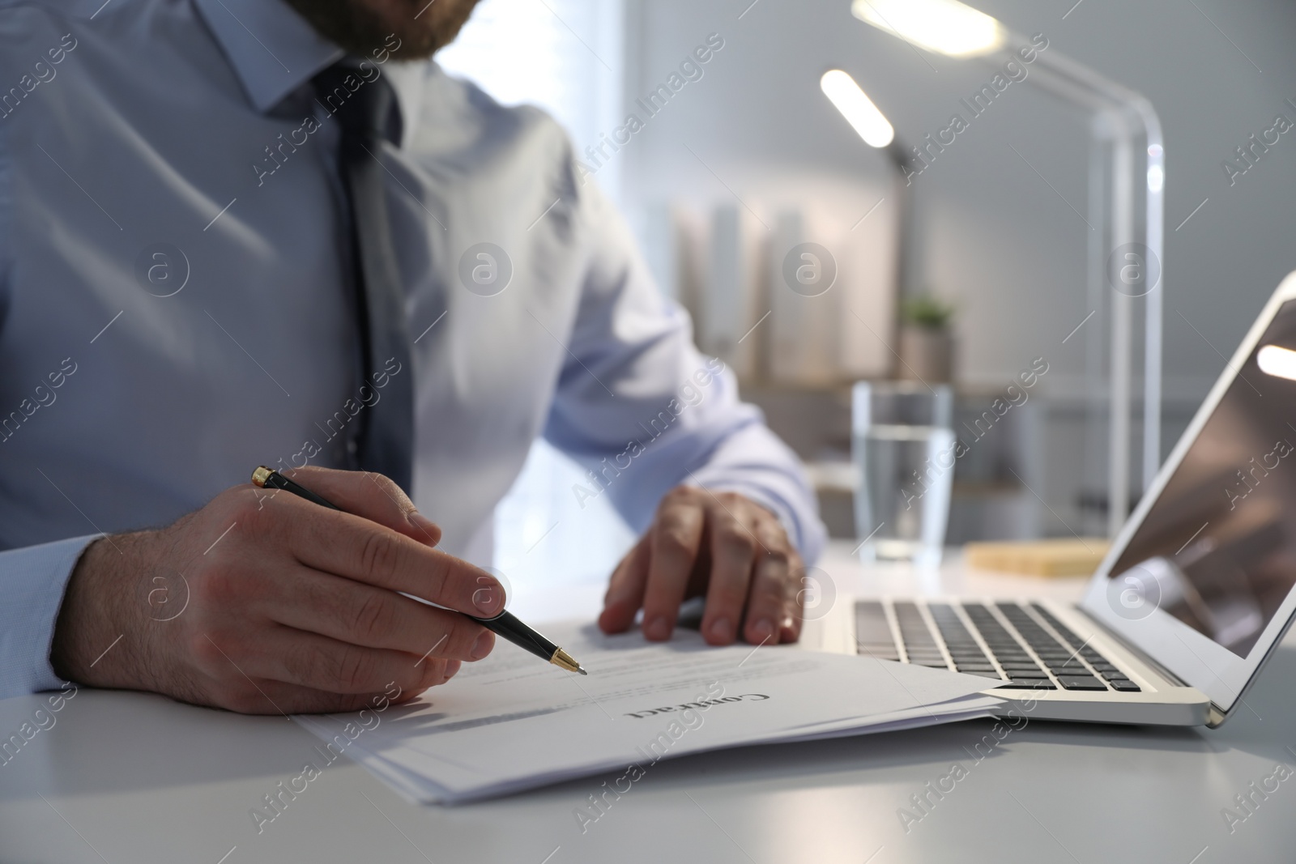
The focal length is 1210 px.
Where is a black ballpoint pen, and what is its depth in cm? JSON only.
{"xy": [496, 623], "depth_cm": 40.9}
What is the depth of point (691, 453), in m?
0.87
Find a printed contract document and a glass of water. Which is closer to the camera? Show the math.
Printed contract document: pixel (632, 712), depth ~ 39.9 cm
Glass of water: pixel (902, 469), depth ~ 88.7 cm
Comparison: 39.9 < 88.7
Closer to the camera: printed contract document
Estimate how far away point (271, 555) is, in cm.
40.5
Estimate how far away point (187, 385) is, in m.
0.65
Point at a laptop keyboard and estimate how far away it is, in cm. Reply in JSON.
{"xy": [1003, 644], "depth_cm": 50.2}
